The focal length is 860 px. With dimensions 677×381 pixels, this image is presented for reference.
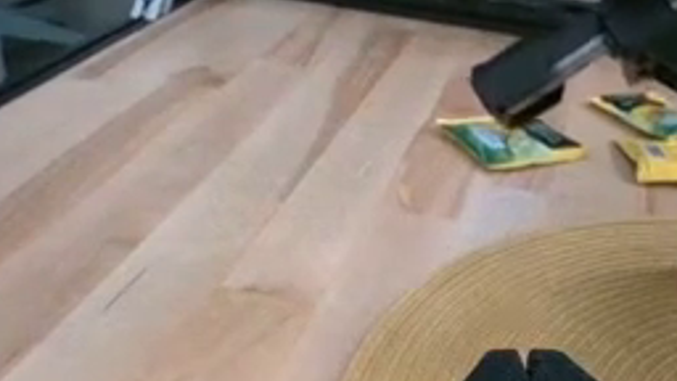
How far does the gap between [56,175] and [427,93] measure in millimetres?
245

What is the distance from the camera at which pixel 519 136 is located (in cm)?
52.2

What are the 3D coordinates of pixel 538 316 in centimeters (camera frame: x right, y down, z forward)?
(8.5, 5.4, 35.8)

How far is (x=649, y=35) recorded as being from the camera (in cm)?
31.3

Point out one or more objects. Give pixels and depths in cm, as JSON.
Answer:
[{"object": "mat", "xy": [530, 292], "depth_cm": 37.4}]

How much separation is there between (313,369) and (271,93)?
279 millimetres

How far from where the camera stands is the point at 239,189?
0.453 metres

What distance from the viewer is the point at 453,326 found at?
35.1 cm

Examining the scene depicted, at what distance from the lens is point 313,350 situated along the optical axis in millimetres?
336

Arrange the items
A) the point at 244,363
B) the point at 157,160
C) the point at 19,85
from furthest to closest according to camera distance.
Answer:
the point at 19,85 → the point at 157,160 → the point at 244,363

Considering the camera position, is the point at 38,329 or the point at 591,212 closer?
the point at 38,329

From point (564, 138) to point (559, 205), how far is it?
0.083 m

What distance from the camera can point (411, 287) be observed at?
0.377 m

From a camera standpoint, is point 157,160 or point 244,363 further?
point 157,160

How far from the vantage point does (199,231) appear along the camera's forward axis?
414mm

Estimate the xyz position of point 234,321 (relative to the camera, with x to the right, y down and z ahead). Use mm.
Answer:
(-41, 53, 353)

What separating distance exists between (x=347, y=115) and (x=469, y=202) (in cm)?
12.6

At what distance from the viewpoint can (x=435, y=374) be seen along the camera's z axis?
0.325m
